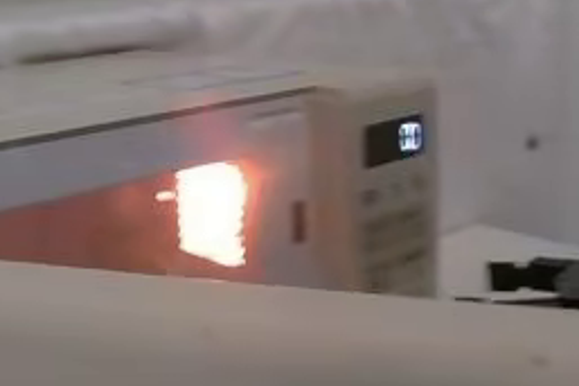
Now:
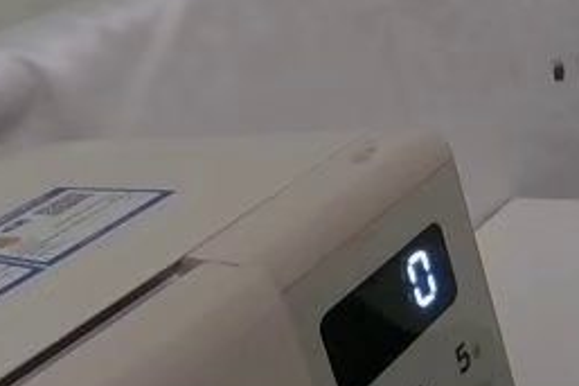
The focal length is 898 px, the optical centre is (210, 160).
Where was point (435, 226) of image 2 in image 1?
[421, 116]
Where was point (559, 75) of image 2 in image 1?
[533, 146]
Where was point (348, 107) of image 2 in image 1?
hidden
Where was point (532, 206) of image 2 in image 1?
[488, 232]
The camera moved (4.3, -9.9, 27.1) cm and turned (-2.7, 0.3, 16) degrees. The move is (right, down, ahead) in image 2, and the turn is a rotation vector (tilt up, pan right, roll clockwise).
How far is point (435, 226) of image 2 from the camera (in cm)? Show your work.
Match in image 1: (421, 116)
Lens distortion: small
Without the rotation = (421, 116) rotated by (2.7, -0.3, -16) degrees = (391, 18)
Parallax in y = 18 − 226 = -208 px
Pixels from centre = 18 − 160 = -142 px
Depth = (focal length × move down − pixels from centre × move ahead) / parallax = (898 × (-9.9) − (-142) × 27.1) / (-208) = (-8890.2 − (-3848.2)) / (-208) = -5042 / (-208) = 24.2 cm
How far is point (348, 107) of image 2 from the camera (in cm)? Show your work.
Match in image 1: hidden, so can't triangulate
Depth by eye ≈ 67.2 cm
